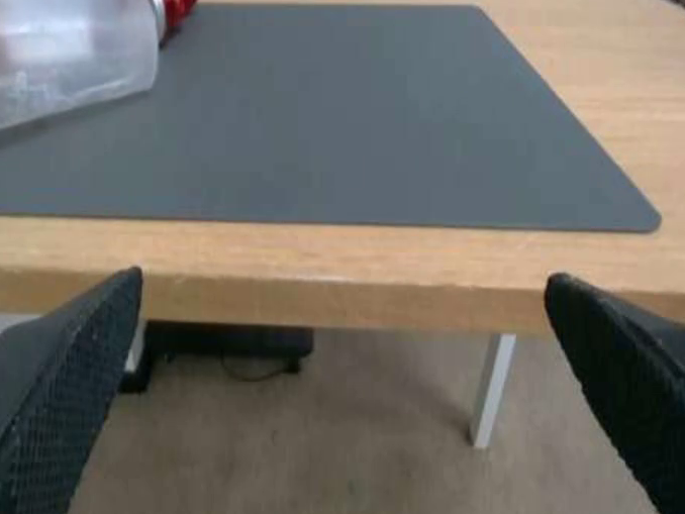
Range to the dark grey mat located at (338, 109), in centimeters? 34.3
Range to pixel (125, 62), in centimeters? 32.9
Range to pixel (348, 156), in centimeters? 29.2
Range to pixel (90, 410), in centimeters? 8.8
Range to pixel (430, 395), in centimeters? 120.2
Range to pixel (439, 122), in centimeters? 32.8
